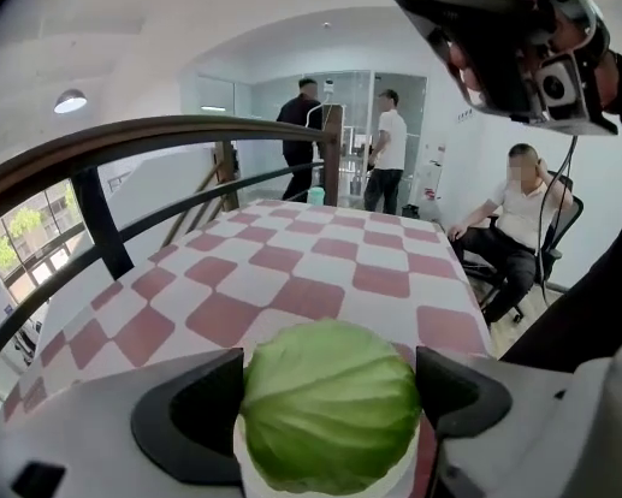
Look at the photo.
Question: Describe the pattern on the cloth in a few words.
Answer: red and white checks

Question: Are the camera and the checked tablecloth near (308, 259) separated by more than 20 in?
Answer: nope

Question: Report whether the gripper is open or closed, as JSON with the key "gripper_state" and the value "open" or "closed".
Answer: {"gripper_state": "open"}

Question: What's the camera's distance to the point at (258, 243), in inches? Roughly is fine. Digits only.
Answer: 16

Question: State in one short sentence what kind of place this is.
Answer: It is an indoor room with white walls and a glass partition.

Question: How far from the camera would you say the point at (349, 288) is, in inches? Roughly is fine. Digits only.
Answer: 11

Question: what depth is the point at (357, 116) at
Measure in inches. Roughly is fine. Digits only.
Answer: 115

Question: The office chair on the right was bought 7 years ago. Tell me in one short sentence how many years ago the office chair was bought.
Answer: The office chair was bought 7 years ago.

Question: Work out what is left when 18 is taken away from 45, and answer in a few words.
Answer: twenty-seven

